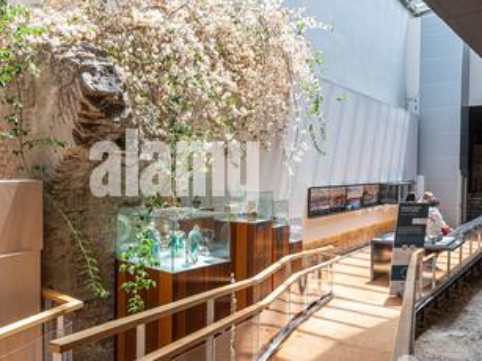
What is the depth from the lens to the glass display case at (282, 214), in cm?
745.7
